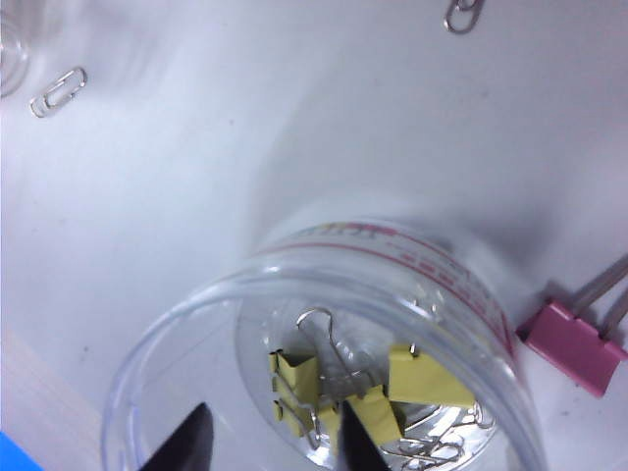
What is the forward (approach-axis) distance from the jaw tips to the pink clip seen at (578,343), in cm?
Approximately 3.3 cm.
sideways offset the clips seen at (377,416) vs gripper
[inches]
Right 1.1 in.
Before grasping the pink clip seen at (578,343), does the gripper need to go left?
No.
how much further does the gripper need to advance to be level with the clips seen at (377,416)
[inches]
Approximately 1.4 in.
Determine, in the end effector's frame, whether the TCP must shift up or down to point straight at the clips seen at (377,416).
Down.
